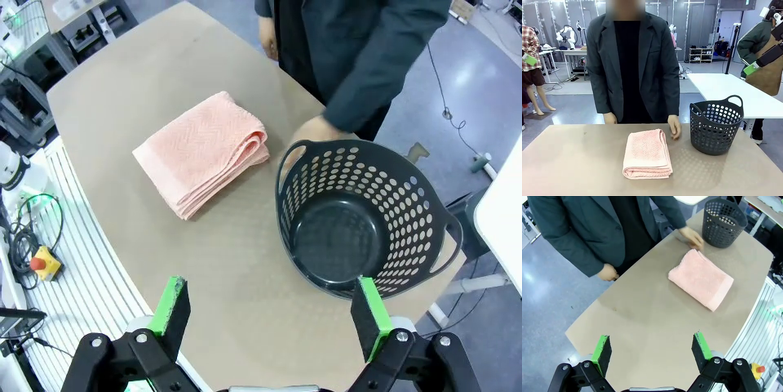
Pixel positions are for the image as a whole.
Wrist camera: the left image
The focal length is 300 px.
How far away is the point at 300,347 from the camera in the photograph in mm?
518

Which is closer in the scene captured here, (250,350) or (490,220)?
(250,350)

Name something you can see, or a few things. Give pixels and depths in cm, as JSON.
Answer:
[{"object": "towel", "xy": [202, 152], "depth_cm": 59.6}]

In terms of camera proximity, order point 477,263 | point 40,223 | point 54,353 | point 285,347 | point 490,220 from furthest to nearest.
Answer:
point 477,263, point 40,223, point 54,353, point 490,220, point 285,347

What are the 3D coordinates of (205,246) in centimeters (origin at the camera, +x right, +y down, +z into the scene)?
(-11.6, 9.1, 59.2)

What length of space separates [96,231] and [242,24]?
1.976m

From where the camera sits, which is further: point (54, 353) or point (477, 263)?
point (477, 263)

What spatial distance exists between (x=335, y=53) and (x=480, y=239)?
40.94 inches

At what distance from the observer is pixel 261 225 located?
1.974 ft

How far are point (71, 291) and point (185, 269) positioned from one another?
0.446 m

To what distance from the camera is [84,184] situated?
0.653m

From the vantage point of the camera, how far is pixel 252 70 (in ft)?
2.428

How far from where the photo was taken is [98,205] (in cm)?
63.3

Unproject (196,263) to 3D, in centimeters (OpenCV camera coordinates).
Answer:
(-13.4, 12.5, 58.1)

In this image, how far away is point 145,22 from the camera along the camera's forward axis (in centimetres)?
85.0

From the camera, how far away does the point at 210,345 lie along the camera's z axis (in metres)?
0.526

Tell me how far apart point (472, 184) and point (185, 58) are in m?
1.777

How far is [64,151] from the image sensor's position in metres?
0.868
